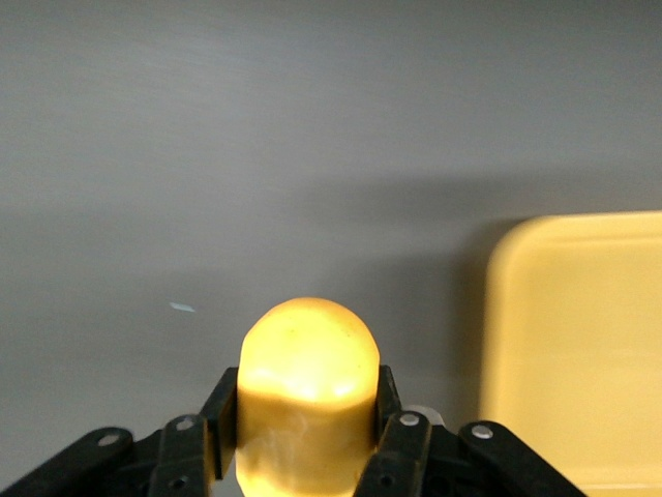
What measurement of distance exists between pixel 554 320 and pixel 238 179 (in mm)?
248

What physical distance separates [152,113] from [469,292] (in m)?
0.251

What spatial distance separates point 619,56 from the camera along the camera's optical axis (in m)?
0.246

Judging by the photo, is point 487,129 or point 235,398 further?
point 487,129

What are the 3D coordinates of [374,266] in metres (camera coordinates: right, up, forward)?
(0.029, -0.010, 0.288)

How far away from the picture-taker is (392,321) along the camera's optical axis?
0.300 m

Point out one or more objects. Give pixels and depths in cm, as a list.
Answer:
- potato (306, 388): 13.5 cm

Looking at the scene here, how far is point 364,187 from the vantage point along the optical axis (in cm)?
27.3

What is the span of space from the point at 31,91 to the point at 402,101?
242mm

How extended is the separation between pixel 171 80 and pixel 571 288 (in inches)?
12.12

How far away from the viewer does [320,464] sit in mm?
135

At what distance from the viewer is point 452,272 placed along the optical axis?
28.8 cm

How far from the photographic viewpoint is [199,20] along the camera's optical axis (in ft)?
0.806

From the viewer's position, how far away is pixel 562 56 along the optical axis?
24.7cm

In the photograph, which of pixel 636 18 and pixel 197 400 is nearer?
pixel 636 18

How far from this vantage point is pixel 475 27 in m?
0.244

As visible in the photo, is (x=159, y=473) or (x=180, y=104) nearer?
(x=159, y=473)

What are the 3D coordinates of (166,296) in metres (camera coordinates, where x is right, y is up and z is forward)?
(-0.126, -0.033, 0.298)
